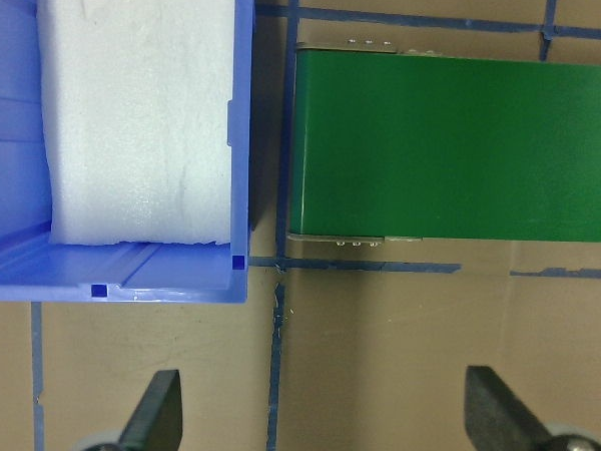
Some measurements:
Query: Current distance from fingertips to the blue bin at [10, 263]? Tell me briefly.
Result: The blue bin at [10, 263] is 30.2 centimeters away.
